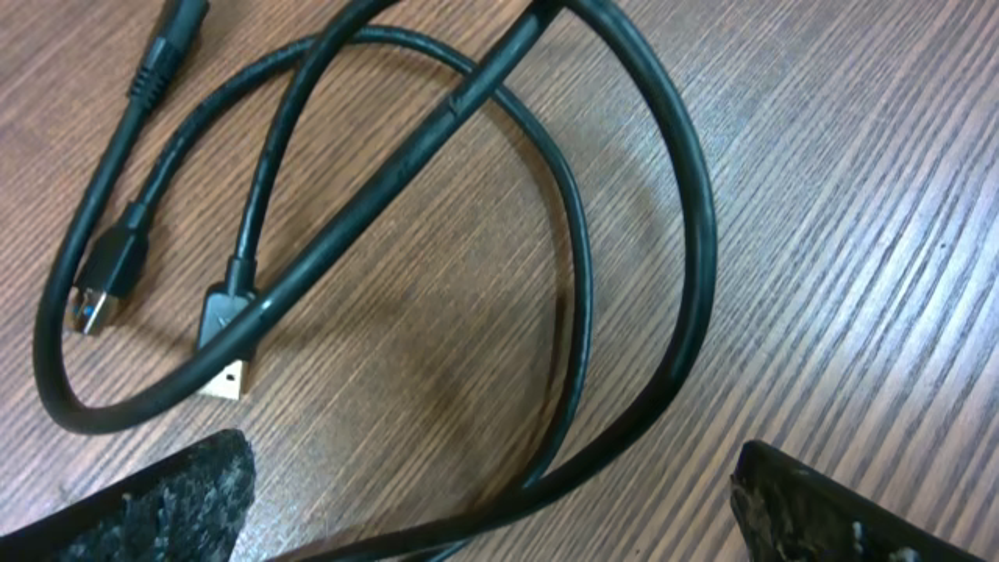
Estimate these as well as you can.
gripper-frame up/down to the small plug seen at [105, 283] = Up: 1.0 cm.
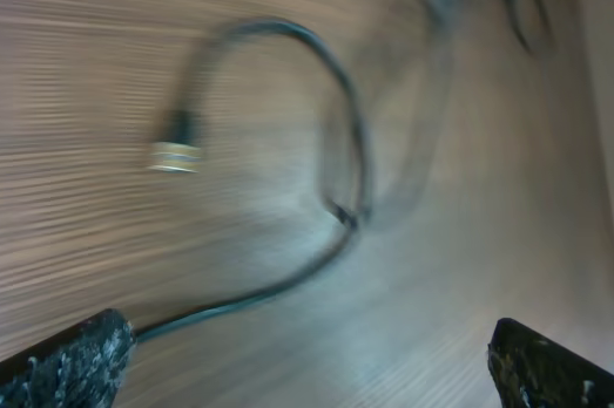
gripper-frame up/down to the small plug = Up: 0.9 cm.
